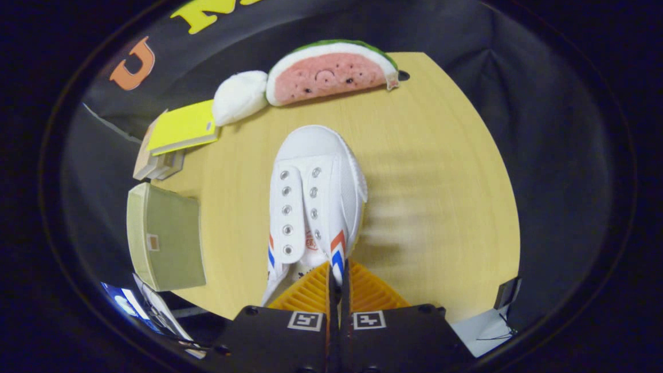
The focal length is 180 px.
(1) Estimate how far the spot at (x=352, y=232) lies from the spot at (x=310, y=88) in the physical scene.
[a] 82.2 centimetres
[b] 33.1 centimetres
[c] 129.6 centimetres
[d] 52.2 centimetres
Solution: [b]
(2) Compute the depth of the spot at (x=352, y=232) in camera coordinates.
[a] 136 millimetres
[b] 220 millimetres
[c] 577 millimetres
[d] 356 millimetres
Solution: [a]
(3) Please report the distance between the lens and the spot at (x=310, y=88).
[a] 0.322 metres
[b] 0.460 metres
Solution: [a]
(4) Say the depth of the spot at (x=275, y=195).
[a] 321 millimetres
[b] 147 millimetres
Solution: [b]
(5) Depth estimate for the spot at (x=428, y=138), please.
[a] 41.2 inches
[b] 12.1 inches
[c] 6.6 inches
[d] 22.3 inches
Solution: [b]
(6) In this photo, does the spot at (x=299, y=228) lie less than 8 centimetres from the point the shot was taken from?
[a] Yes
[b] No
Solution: [b]
